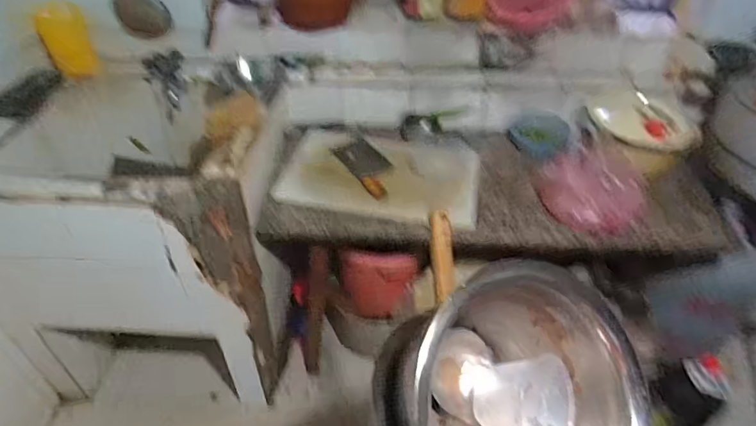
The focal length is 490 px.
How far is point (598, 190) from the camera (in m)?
1.025
